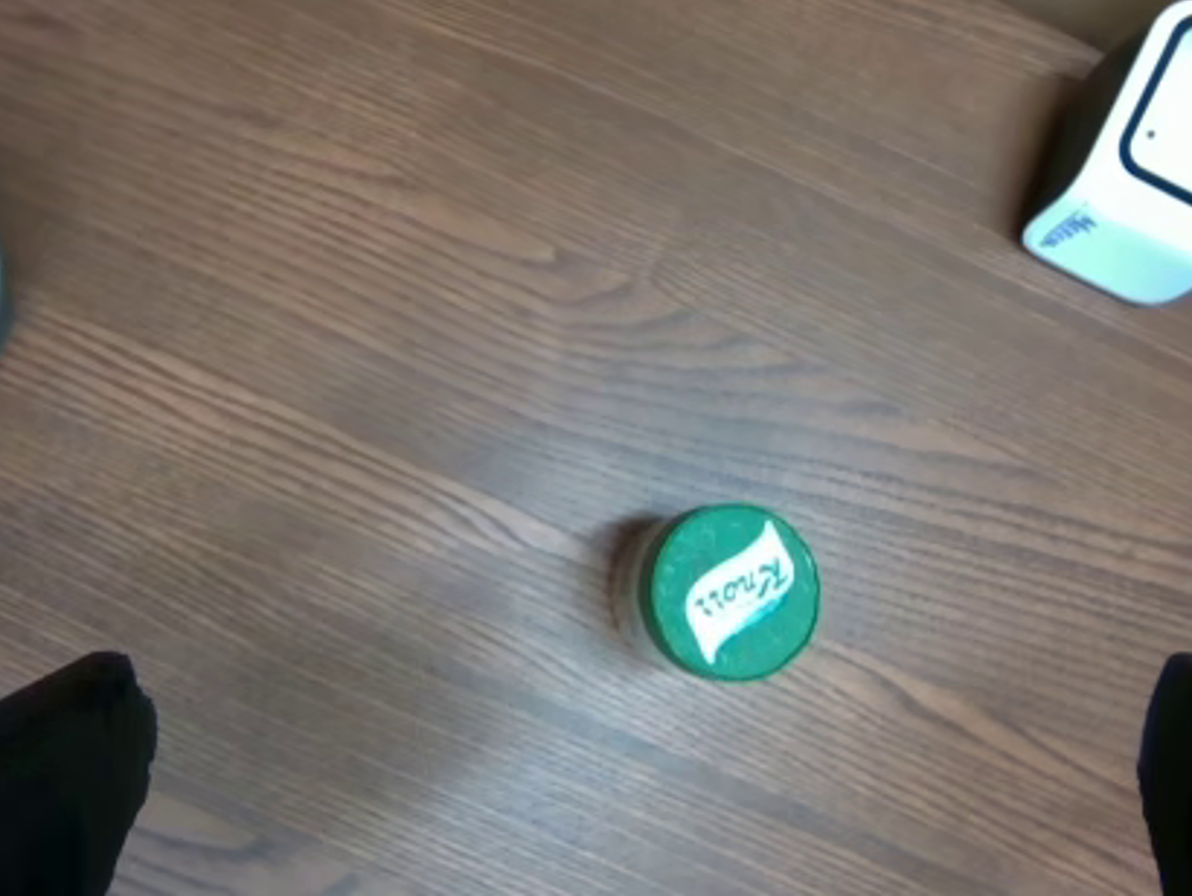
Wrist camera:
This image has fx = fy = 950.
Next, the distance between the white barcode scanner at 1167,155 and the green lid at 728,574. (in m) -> 0.304 m
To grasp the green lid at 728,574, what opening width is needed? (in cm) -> 6.7 cm
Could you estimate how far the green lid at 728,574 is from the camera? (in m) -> 0.348 m
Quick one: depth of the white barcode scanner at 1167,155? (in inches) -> 17.7 in
